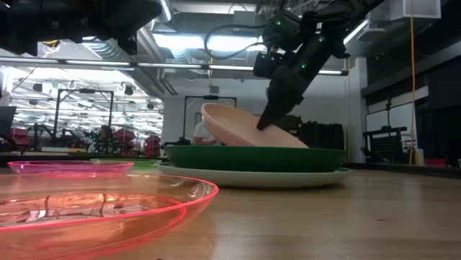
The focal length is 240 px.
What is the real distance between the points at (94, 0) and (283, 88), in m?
0.310
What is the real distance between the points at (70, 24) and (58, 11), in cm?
1.9
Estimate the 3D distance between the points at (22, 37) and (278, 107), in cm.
41.3
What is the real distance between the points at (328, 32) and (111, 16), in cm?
37.5
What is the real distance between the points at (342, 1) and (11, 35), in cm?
52.3
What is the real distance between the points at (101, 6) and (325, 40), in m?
0.363
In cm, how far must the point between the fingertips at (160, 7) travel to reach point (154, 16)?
1.5
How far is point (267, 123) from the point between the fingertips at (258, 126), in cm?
1.9
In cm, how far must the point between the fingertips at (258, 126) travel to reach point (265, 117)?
2.3
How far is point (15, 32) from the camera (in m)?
0.331
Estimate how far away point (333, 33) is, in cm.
44.5
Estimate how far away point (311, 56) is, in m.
0.428
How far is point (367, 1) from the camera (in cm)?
42.4
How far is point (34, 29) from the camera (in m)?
0.332
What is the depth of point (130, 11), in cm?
32.9
